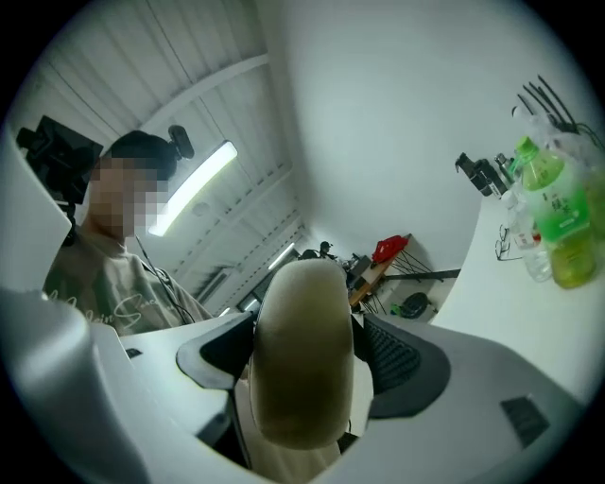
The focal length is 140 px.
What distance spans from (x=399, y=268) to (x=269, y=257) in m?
3.748

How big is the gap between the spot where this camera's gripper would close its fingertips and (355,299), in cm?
141.3

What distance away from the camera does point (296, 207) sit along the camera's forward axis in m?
3.904

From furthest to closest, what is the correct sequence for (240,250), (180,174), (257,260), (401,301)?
(257,260), (240,250), (401,301), (180,174)

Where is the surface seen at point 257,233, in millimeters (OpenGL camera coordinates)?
(-1181, 280, -3427)

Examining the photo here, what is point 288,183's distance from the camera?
2838 millimetres

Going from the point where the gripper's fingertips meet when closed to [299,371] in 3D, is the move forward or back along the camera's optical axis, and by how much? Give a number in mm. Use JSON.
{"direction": "back", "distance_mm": 35}

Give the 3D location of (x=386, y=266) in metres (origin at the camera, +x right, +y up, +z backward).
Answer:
(0.838, -0.216, -1.356)

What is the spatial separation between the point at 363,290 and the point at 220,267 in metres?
3.197

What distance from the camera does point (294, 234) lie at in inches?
190.73

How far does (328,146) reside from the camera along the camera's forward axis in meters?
1.343

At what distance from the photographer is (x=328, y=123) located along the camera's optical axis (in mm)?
1076

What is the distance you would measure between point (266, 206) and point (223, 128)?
5.789 ft

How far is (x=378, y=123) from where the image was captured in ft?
2.485

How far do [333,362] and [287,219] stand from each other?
13.283ft

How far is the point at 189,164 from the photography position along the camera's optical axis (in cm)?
117.4

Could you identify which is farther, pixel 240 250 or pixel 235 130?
pixel 240 250

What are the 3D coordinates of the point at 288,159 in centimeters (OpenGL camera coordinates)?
(-28.0, 146.6, -220.4)

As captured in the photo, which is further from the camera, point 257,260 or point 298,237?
point 298,237

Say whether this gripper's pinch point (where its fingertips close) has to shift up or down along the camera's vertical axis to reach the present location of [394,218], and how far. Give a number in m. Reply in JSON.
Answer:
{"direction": "up", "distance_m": 0.344}

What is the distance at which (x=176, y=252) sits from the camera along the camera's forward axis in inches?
71.78

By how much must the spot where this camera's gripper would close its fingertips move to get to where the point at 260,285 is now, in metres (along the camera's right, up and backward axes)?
(-1.513, -1.330, -4.519)

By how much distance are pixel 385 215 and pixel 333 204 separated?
95.9 cm

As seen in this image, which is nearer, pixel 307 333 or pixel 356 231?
pixel 307 333

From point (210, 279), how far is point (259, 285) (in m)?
1.814

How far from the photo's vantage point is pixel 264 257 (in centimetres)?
436.1

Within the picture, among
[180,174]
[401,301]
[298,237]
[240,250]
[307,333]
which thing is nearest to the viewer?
[307,333]
